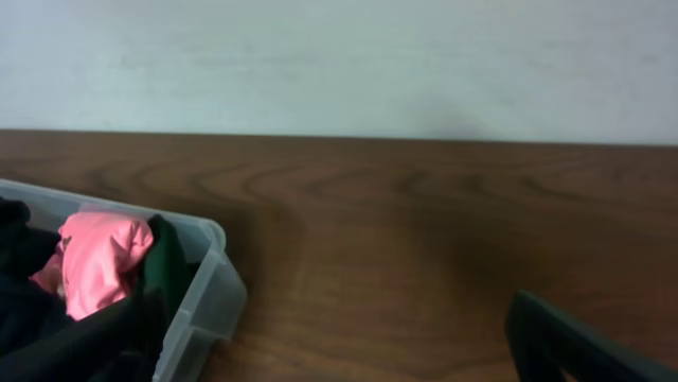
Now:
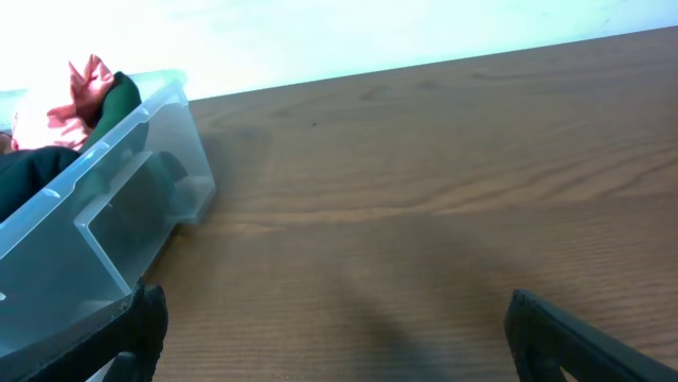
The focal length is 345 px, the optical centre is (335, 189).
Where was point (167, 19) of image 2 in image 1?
[198, 66]
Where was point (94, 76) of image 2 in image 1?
[135, 242]
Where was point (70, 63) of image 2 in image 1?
[112, 231]
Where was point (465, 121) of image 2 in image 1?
[498, 261]
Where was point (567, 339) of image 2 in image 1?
on the gripper
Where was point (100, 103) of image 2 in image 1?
[140, 262]
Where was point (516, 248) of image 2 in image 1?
out of view
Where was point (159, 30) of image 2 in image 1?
[189, 73]
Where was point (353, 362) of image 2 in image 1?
out of view
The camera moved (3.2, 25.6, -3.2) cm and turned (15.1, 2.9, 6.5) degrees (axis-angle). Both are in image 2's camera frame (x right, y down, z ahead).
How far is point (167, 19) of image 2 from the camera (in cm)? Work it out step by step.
Match in image 1: (198, 66)
Lens distortion: small
Without the rotation = (198, 66) rotated by (-15.1, -2.9, -6.5) degrees = (177, 176)
Disparity in y = 176 - 19 = 157 px
Pixels from centre = 176 - 189 = -13 px
Depth = (focal length · move down - pixels from centre · move ahead) / disparity = (345 · 25.6 - (-13) · (-3.2)) / 157 = (8832 - 41.6) / 157 = 8790.4 / 157 = 56.0 cm
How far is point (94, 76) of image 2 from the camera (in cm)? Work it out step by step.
Match in image 1: (135, 242)
Lens distortion: small
Without the rotation = (135, 242) rotated by (-15.1, -2.9, -6.5) degrees = (105, 372)
Disparity in y = 372 - 76 = 296 px
Pixels from centre = 372 - 189 = 183 px
Depth = (focal length · move down - pixels from centre · move ahead) / disparity = (345 · 25.6 - 183 · (-3.2)) / 296 = (8832 - (-585.6)) / 296 = 9417.6 / 296 = 31.8 cm
